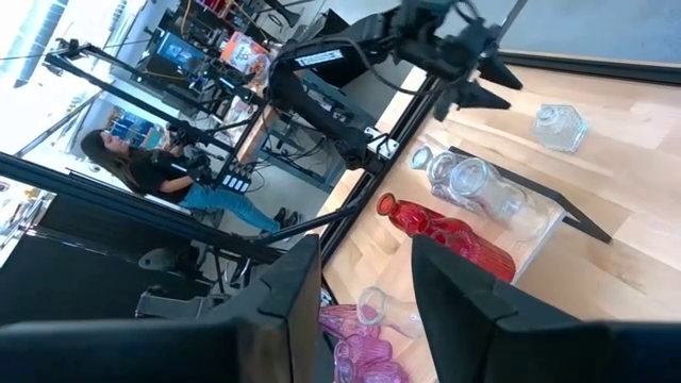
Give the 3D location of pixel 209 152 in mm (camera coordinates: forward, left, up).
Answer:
(2364, 892, 272)

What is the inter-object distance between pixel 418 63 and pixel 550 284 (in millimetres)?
413

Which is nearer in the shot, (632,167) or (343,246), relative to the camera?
(632,167)

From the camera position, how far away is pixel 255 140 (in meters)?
2.057

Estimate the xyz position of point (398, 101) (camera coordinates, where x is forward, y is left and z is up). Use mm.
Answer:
(1056, -176, 276)

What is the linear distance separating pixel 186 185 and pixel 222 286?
1333 mm

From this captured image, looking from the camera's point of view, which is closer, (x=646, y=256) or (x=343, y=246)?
(x=646, y=256)

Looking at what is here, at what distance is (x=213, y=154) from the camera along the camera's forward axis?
2.341m

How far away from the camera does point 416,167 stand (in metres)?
0.502

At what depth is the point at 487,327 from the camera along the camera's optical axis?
0.204ft

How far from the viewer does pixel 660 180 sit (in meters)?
0.492

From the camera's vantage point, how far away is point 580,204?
1.837 feet

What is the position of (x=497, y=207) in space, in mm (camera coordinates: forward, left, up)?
(449, -203, -20)

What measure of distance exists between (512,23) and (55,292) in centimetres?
321.3

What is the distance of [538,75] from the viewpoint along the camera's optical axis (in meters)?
0.717

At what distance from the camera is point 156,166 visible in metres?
2.311

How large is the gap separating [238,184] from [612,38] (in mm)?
2090

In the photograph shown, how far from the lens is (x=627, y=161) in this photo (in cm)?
53.3

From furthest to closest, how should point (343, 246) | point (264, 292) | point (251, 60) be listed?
point (251, 60), point (343, 246), point (264, 292)

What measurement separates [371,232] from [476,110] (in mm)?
395

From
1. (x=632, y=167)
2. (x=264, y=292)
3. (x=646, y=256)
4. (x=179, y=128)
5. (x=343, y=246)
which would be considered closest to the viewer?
(x=264, y=292)

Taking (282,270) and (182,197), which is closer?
(282,270)

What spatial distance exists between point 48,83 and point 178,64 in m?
1.992
